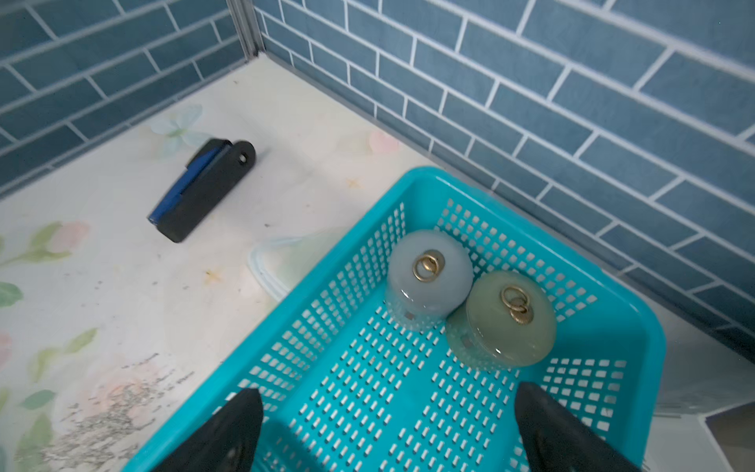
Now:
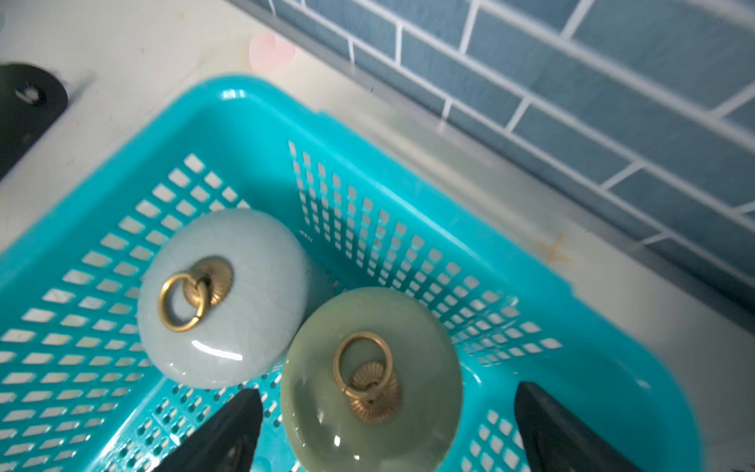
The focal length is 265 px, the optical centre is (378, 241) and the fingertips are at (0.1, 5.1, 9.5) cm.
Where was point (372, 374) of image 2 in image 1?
[519, 302]
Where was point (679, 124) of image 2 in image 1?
[635, 203]
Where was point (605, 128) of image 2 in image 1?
[596, 202]
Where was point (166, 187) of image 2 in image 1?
[391, 217]
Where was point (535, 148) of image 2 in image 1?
[554, 211]
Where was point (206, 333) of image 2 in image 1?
[436, 284]
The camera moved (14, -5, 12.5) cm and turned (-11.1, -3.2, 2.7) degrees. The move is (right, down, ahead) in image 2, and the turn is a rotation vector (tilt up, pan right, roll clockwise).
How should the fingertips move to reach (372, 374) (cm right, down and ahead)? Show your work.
Same point in image 1: (519, 302)
Lens distortion: small
With the camera's turn undone = (519, 302) rotated by (11.1, 3.2, -2.7) degrees = (537, 244)
Parallax in x = 537 - 372 = 165 px
Pixels from centre = 537 - 378 = 159 px
Depth = (focal length * move right - pixels from centre * move ahead) / parallax = (265 * 14 - 159 * 12.5) / 165 = (3710 - 1987.5) / 165 = 1722.5 / 165 = 10.4 cm
Right of the camera ~ -0.2 cm
Down from the camera ~ 4.9 cm
From the fingertips = (right, down, depth) - fingertips = (-0.2, 4.9, 10.4) - (0.1, 5.1, 9.5) = (-0.3, -0.2, 0.9) cm
Would the fingertips close on that exact spot? maybe
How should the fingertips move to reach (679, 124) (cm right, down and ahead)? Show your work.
Same point in image 1: (635, 203)
Lens distortion: small
With the camera's turn undone = (635, 203) rotated by (11.1, 3.2, -2.7) degrees = (678, 130)
Parallax in y = 130 - 124 = 6 px, too small to triangulate
Estimated depth ~ 16.2 cm
Right of the camera ~ 18.5 cm
Down from the camera ~ -6.7 cm
From the fingertips = (right, down, depth) - fingertips = (18.5, -6.7, 16.2) - (0.1, 5.1, 9.5) = (18.4, -11.8, 6.7) cm
Would the fingertips close on that exact spot? no
